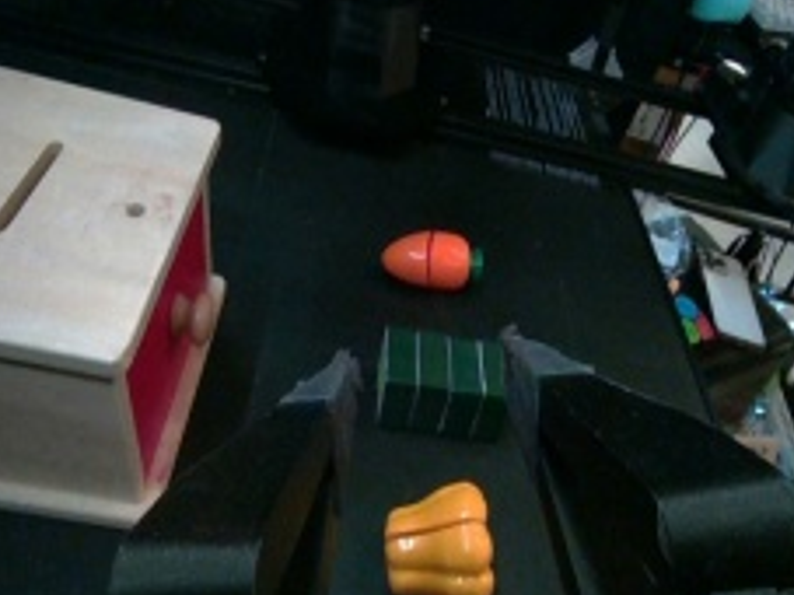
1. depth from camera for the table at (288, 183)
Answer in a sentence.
From the viewpoint of this photo, the table at (288, 183) is 472 millimeters away.
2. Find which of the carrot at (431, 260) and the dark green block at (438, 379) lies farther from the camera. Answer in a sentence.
In this photo, of the carrot at (431, 260) and the dark green block at (438, 379), the more distant one is the carrot.
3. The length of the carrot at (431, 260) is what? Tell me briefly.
At its longest, the carrot at (431, 260) measures roughly 78 millimeters.
